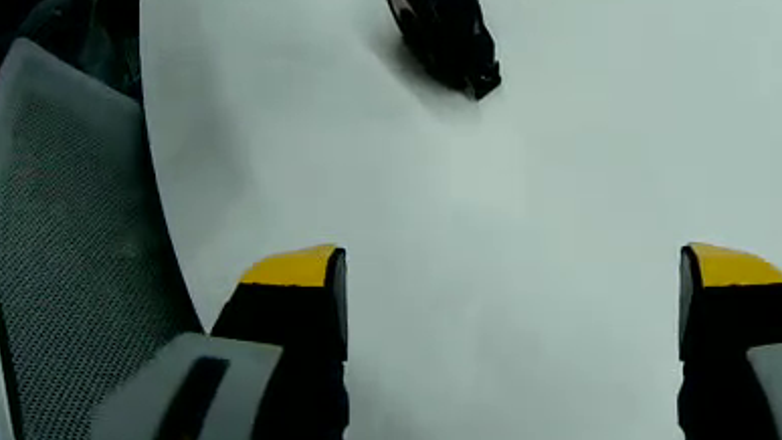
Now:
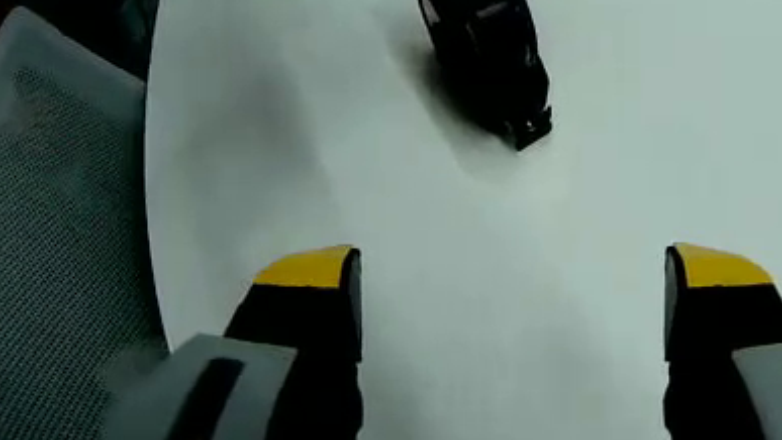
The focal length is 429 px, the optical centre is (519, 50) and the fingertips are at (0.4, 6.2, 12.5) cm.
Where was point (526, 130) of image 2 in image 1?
[481, 82]
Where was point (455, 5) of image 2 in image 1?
out of view
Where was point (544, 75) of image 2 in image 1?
[490, 39]
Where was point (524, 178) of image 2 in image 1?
[485, 132]
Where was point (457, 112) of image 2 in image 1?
[424, 76]
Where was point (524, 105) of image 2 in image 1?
[477, 64]
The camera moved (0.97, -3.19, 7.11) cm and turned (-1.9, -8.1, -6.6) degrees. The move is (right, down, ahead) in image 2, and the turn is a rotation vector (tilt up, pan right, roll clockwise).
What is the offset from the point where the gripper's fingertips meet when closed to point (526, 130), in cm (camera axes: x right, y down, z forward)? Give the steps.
Match in image 1: (481, 82)
Lens distortion: small
Corrected for the turn = (481, 82) rotated by (1.9, 8.1, 6.6) degrees = (539, 67)
Shift in y = 67 - 130 = -63 px
Pixels from centre = 67 - 50 = 17 px
Depth = (focal length * move down - pixels from centre * move ahead) / shift = (429 * (-3.19) - 17 * 7.11) / (-63) = (-1368.51 - 120.87) / (-63) = -1489.38 / (-63) = 23.6 cm
Right of the camera = (x - centre x) * depth / focal length = (526 - 519) * 23.6 / 429 = 0.4 cm
Down from the camera = (y - centre y) * depth / focal length = (130 - 50) * 23.6 / 429 = 4.4 cm
From the fingertips = (right, down, depth) - fingertips = (0.4, 4.4, 23.6) - (0.4, 6.2, 12.5) = (0.0, -1.8, 11.1) cm
Is that point where the fingertips would close? no
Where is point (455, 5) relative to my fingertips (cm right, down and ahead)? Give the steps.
Match in image 1: out of view, so can't triangulate
Depth by eye ~ 20.5 cm
Right of the camera = (x - centre x) * depth / focal length = (455 - 519) * 20.5 / 429 = -3.1 cm
Down from the camera = (y - centre y) * depth / focal length = (5 - 50) * 20.5 / 429 = -2.2 cm
From the fingertips = (right, down, depth) - fingertips = (-3.1, -2.2, 20.5) - (0.4, 6.2, 12.5) = (-3.5, -8.4, 8.0) cm
Is that point where the fingertips would close? no
